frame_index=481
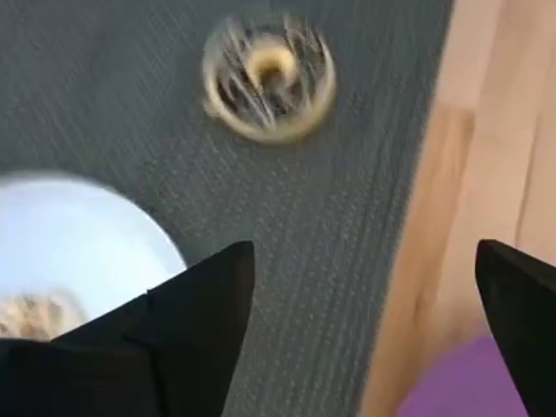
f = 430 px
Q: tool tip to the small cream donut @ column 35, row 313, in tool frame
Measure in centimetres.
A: left: 17.2 centimeters, then down: 8.9 centimeters, then forward: 9.8 centimeters
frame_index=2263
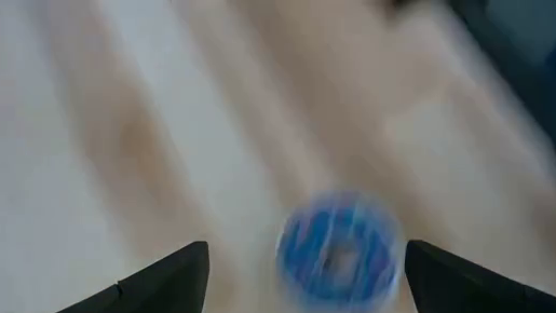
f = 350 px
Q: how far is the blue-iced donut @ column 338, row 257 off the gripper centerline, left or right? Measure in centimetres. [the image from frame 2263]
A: right: 1.0 centimeters
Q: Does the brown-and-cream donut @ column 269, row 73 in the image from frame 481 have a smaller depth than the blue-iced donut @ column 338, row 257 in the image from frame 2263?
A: no
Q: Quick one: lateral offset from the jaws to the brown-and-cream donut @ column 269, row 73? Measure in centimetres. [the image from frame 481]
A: left: 4.6 centimeters
